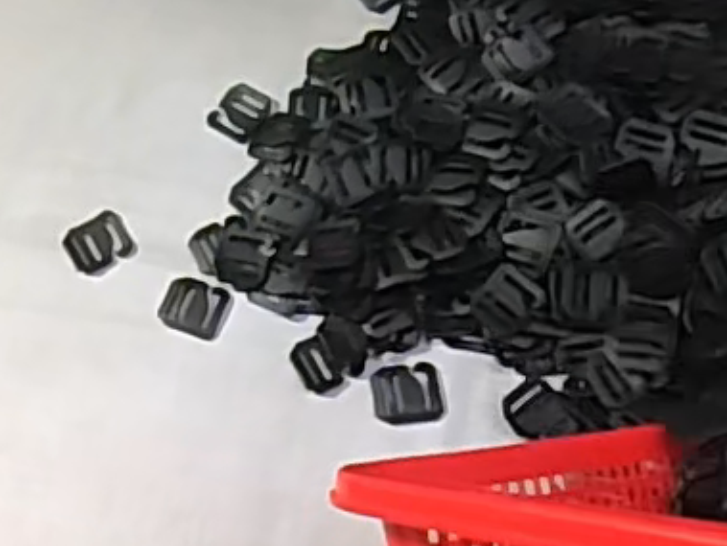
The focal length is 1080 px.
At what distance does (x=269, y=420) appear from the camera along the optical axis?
22.57 inches

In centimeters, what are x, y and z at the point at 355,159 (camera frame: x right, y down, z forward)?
(-0.5, -6.4, 61.1)

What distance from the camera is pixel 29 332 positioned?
59.6cm

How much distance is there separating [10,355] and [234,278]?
133 mm

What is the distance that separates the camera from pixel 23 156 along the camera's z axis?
643 mm

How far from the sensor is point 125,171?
640 mm

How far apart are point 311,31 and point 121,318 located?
221 mm

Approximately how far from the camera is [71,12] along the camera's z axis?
2.259ft

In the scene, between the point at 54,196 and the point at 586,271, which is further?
the point at 54,196

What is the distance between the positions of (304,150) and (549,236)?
14.6 cm

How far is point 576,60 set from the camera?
0.614m

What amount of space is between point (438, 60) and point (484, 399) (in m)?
0.201

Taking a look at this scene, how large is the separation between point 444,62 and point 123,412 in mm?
271

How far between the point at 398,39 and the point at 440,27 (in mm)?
26

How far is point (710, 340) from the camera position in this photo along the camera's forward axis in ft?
1.814

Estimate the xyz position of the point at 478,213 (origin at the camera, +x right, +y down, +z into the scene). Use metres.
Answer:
(0.061, -0.033, 0.594)

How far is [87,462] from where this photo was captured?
0.564m

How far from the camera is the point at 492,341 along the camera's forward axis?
0.579 m

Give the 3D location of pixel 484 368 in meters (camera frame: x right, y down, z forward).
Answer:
(0.061, 0.049, 0.579)

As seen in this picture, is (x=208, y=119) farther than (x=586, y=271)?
Yes
